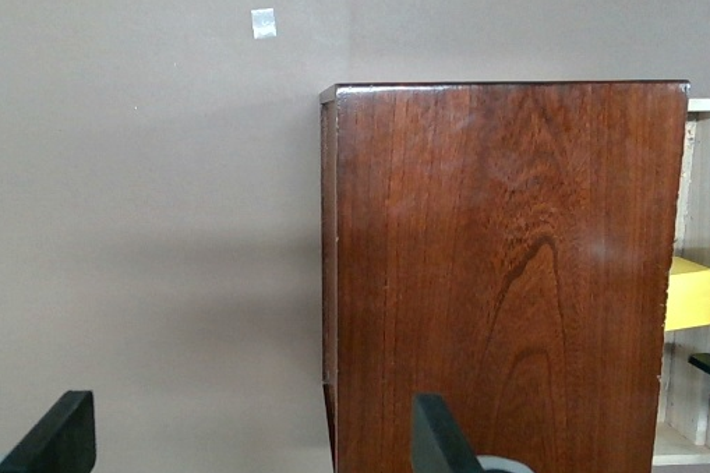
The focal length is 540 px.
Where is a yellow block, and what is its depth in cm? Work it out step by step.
Location: (692, 282)
Edges: (690, 327), (694, 265)
Size in pixels = √((694 − 690)² + (327 − 265)²) = 62 px
Real size ≈ 5.3 cm
Depth = focal length × real size / size in pixels = 540 × 5.3 / 62 = 46.2 cm
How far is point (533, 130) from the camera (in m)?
0.390
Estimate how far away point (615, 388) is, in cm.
42.3
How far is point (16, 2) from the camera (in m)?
0.571
